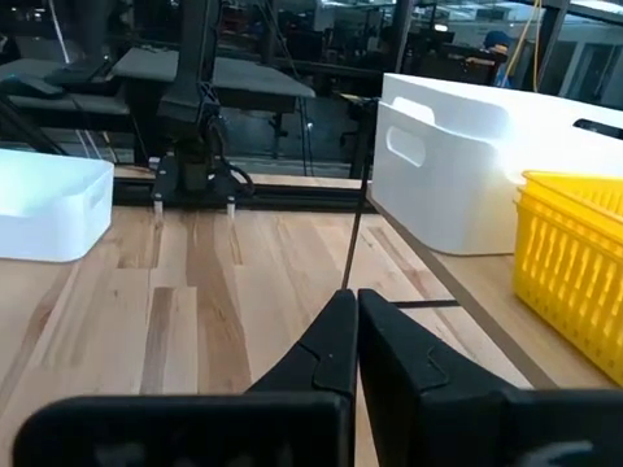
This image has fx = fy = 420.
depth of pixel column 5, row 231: 18.0 inches.
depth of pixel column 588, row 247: 7.5 inches.
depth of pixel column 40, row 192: 21.7 inches.
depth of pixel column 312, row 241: 24.1 inches.
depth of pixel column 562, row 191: 8.0 inches.
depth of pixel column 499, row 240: 11.2 inches.
